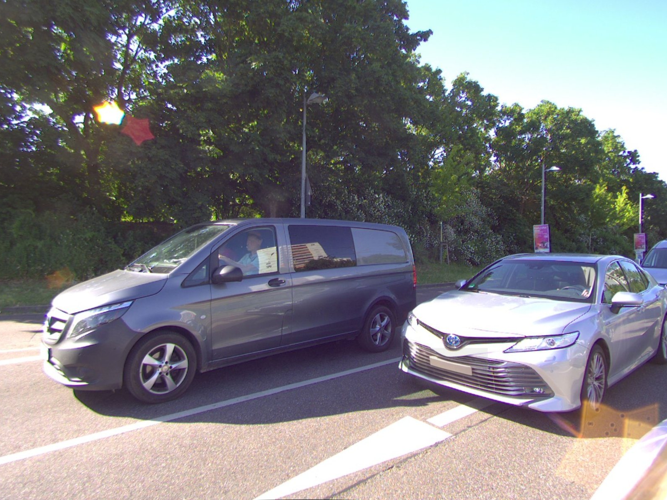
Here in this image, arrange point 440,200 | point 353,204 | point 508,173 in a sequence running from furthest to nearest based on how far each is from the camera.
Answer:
point 508,173 > point 440,200 > point 353,204

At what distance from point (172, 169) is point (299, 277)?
8491mm

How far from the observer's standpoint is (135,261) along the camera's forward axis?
5.35 meters

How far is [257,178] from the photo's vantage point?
1376 centimetres

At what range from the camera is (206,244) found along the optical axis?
4.37m

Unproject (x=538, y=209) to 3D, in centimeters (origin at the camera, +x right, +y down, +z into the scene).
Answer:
(1468, -278, 3058)

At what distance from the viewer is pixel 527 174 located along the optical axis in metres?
34.9

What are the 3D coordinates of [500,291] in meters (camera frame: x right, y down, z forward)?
(1.94, 0.46, 4.94)

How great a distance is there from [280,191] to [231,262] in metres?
10.4

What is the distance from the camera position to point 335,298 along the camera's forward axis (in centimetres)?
541

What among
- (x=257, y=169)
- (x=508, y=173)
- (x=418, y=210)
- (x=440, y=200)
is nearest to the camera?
(x=257, y=169)

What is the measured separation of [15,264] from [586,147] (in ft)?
107

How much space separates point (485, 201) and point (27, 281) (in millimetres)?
28645

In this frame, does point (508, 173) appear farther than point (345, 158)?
Yes

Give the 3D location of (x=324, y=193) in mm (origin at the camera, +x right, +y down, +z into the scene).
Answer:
(-424, -2611, 19728)

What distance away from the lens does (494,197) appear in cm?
3361

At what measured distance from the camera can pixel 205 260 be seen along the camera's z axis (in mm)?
4301

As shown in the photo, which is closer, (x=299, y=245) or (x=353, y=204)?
(x=299, y=245)

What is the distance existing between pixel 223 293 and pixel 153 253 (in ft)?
4.82

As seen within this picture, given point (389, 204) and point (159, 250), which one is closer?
point (159, 250)

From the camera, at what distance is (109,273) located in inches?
177

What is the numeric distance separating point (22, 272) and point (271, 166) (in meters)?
7.95

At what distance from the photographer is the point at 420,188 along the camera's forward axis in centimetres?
2710
